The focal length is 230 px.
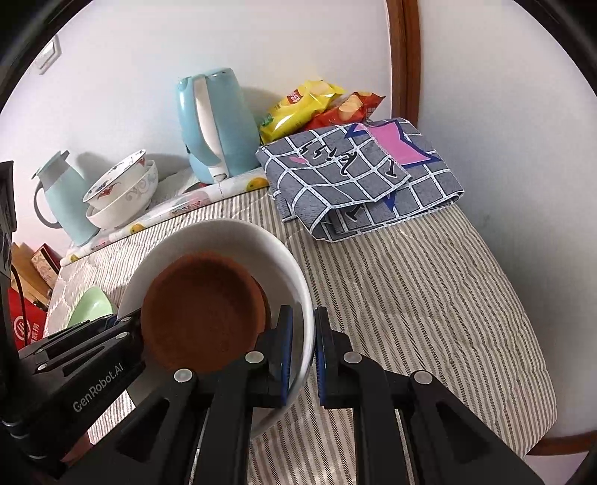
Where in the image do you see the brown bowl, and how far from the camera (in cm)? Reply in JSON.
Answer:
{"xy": [202, 313], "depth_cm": 12.3}

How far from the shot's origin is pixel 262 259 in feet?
0.426

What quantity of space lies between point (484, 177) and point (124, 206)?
0.674m

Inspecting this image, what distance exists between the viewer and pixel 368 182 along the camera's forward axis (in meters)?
0.293

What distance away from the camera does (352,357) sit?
0.252 feet

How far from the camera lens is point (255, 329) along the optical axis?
11.3 centimetres

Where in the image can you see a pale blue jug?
(63, 198)

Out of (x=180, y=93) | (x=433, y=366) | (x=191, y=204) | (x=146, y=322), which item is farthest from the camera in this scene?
(x=191, y=204)

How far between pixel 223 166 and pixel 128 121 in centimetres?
30.6

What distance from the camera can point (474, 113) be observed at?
0.894ft

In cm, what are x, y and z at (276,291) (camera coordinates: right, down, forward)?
(-1.5, 2.1, 12.9)

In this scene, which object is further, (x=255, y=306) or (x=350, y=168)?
(x=350, y=168)

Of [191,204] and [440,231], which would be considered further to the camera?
[191,204]

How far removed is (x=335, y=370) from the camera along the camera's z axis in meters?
0.073

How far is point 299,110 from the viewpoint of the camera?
0.359 metres

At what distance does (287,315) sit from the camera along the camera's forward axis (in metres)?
0.105

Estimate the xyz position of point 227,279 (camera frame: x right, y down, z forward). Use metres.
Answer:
(-0.042, 0.014, 0.123)

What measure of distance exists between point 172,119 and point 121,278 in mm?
351

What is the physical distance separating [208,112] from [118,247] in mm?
306
